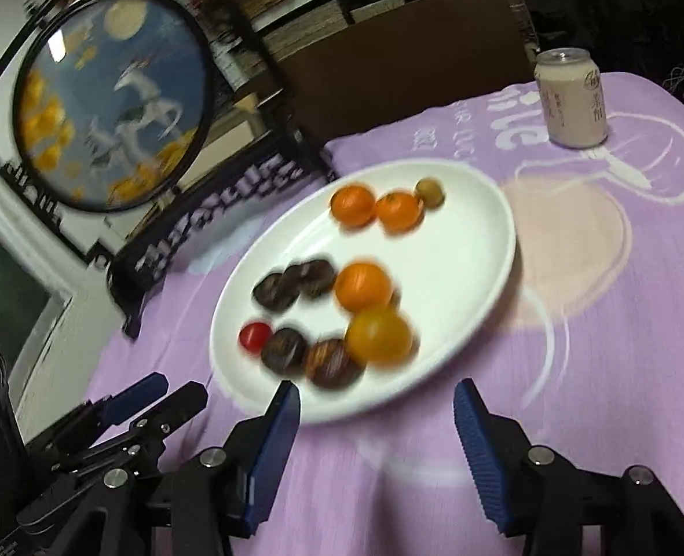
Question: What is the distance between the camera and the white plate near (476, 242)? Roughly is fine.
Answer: Approximately 24 centimeters.

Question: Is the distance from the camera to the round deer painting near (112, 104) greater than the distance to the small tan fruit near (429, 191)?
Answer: Yes.

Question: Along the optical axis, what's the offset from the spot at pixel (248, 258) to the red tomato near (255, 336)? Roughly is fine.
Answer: Approximately -9 centimeters.

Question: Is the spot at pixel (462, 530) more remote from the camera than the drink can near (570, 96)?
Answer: No.

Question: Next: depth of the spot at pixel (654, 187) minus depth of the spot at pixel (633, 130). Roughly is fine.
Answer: Approximately -5 centimeters.

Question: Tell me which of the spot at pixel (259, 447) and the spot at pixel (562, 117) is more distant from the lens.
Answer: The spot at pixel (562, 117).

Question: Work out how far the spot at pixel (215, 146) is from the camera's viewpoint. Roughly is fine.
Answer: Approximately 117 centimeters.

